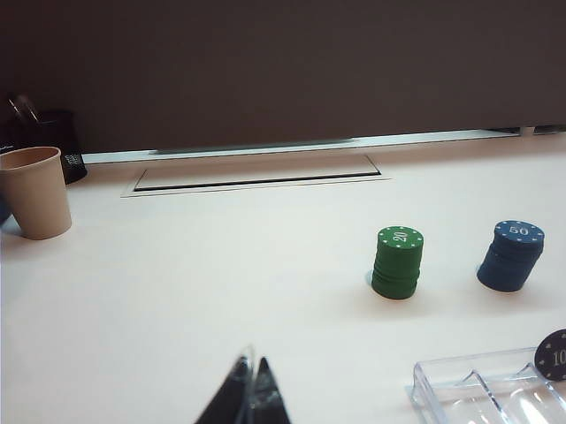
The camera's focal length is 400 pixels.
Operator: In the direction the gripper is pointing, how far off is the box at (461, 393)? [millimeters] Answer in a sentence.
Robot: The forward distance from the fingertips along the tool axis to the box at (461, 393) is 112 mm.
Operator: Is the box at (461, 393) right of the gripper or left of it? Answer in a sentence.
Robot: Horizontally, the box at (461, 393) is offset from the gripper to the right.
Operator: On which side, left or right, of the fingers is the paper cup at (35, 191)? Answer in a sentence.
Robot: The lateral correction needed for the paper cup at (35, 191) is to the left.
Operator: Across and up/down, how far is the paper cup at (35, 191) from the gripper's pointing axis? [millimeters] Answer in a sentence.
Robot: The in-plane displacement from the gripper axis to the paper cup at (35, 191) amounts to 271 mm to the left and 112 mm down.
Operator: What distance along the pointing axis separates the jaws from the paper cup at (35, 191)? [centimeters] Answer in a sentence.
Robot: The fingertips would draw level with the paper cup at (35, 191) after a forward move of 32.8 cm.
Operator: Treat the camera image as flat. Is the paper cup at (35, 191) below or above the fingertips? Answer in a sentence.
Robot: The paper cup at (35, 191) appears above the fingertips in the camera image.
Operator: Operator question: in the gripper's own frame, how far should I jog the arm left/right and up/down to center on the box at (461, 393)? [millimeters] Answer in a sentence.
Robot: The alignment correction needed for the box at (461, 393) in gripper coordinates is 121 mm to the right and 154 mm down.
